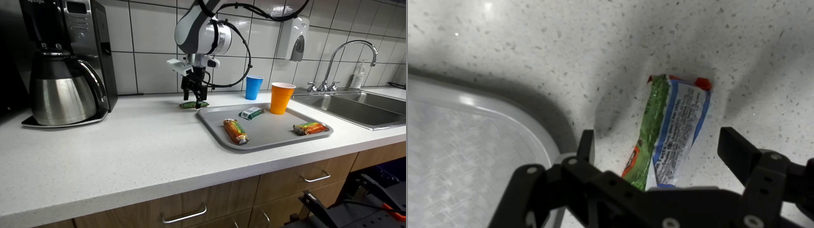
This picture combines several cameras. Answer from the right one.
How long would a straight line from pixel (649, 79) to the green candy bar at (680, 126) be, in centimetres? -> 3.9 cm.
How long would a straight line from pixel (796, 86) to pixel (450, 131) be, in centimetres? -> 25.4 cm.
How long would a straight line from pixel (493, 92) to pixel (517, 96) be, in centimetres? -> 1.6 cm.
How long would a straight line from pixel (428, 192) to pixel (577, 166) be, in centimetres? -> 13.4 cm.
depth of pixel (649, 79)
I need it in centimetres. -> 16.2 cm.
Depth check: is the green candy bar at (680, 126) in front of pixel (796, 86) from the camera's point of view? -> Yep.
